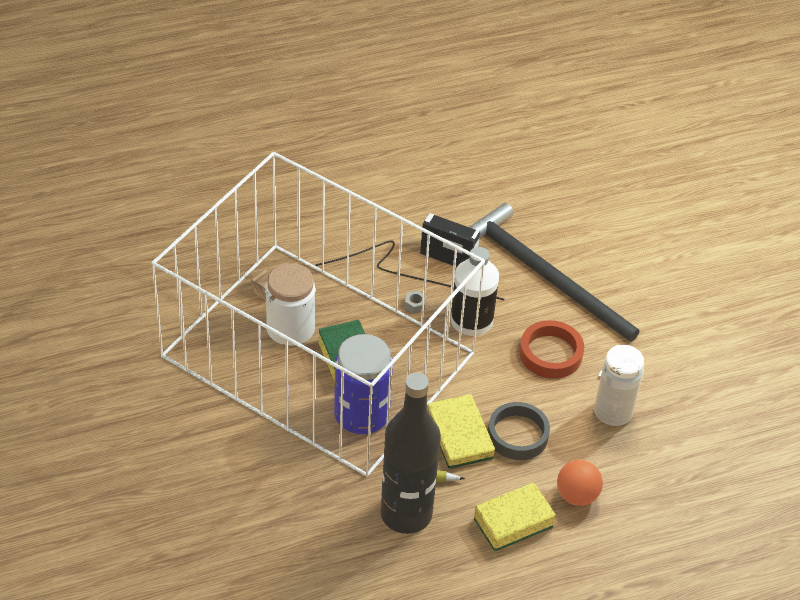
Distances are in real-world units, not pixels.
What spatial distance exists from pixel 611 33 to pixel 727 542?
115.4 centimetres

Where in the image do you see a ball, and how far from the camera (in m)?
(579, 482), 2.344 m

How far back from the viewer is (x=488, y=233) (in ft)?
8.96

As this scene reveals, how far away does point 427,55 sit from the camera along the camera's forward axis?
305.8cm

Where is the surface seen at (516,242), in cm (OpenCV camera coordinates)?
(19.3, -9.5, 270.7)

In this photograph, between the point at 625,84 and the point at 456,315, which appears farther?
the point at 625,84

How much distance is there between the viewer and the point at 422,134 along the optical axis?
9.551 feet

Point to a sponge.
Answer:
(514,516)

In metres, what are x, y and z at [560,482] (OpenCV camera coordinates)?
(0.232, 0.264, 2.362)

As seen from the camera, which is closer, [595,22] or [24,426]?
[24,426]

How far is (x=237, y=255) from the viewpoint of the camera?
260.5 cm

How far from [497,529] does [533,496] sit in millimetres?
80

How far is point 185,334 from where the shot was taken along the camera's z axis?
257.1 centimetres

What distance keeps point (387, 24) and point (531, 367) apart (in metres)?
0.88

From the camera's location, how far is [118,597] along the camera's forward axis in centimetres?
225.4

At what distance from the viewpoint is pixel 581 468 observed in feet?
7.72

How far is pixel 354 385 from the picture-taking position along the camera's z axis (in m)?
2.37

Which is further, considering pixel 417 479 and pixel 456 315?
pixel 456 315

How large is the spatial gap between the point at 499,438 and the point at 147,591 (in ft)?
1.85
